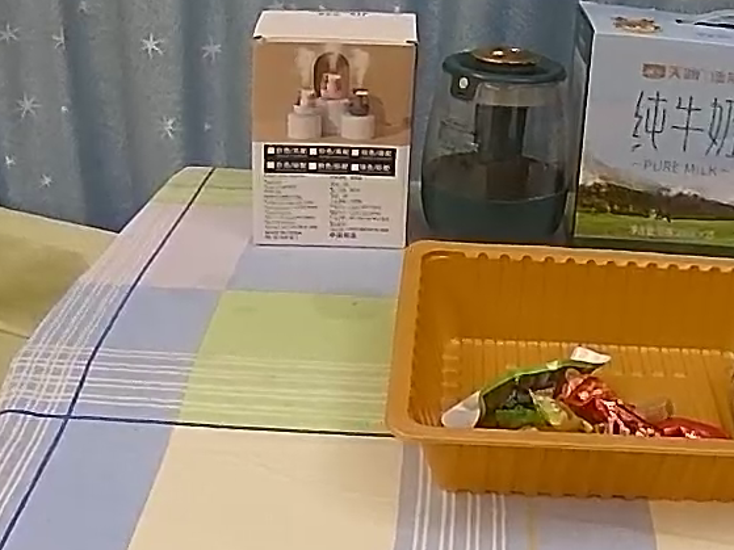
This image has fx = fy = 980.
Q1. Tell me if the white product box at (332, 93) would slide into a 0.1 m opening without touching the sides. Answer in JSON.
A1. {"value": false}

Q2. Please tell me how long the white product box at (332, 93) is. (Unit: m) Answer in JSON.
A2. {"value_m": 0.199}

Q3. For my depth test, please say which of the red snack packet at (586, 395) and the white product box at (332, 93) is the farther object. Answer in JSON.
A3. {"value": "white product box"}

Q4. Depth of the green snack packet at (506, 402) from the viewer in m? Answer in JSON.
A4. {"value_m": 0.608}

